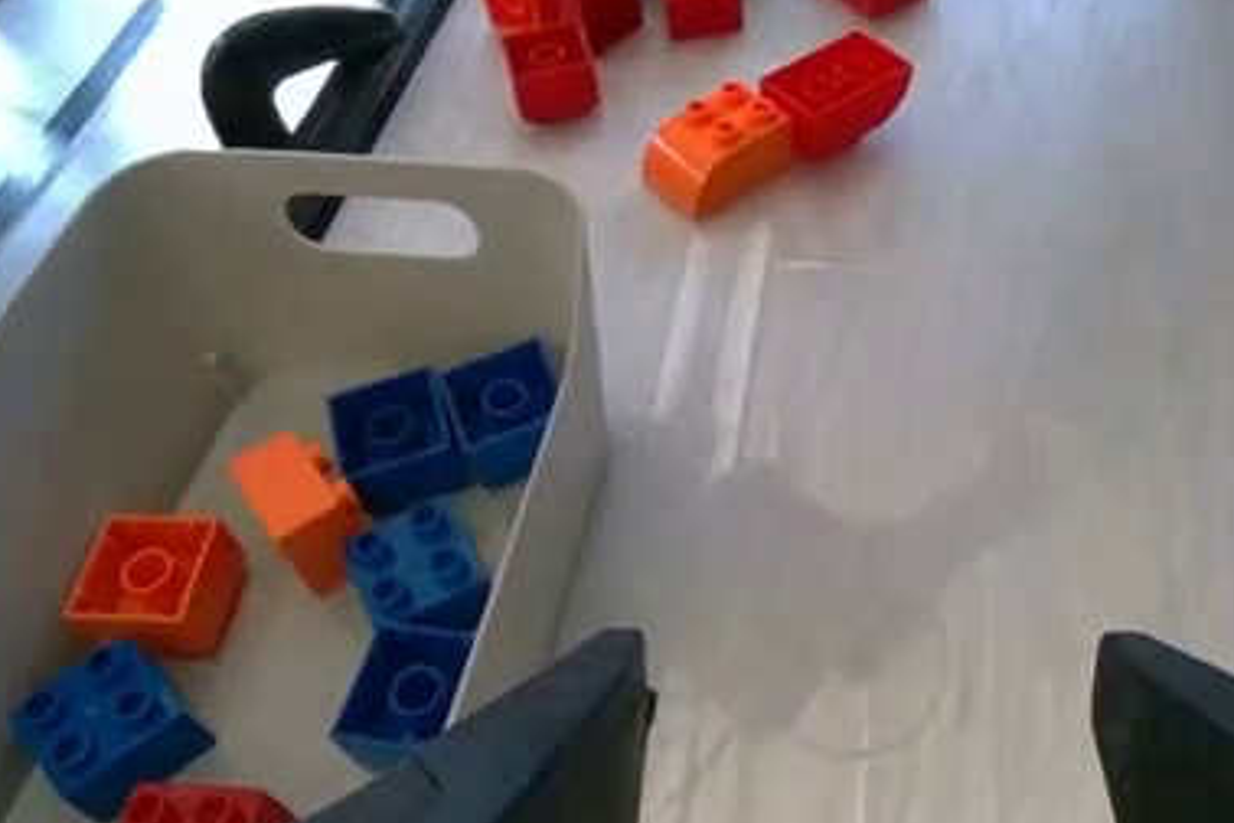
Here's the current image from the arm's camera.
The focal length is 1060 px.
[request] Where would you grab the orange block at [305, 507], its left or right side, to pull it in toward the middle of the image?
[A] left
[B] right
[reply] [B]
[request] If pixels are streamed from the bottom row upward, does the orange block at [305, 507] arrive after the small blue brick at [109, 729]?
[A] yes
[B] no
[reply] [A]
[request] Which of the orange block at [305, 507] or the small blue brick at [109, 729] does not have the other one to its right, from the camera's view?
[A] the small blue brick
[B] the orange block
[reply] [B]
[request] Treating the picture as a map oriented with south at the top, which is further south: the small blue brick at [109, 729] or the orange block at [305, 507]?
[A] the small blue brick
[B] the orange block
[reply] [B]
